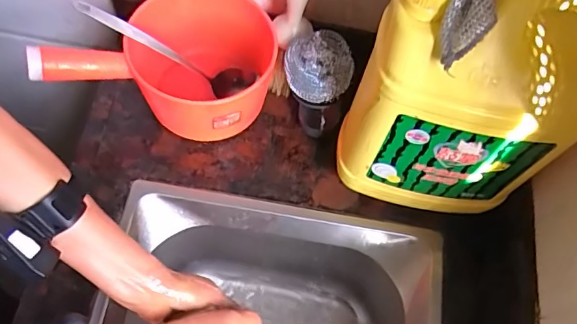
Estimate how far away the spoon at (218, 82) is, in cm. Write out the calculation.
Opposite edges: (74, 7), (252, 84)
Physical size across the line of sight ≈ 24.0 cm
Size in pixels = sqrt((252 - 74)^2 + (84 - 7)^2) = 194 px
Focal length ≈ 470 px
Depth = focal length * physical size / size in pixels = 470 * 24.0 / 194 = 58.1 cm
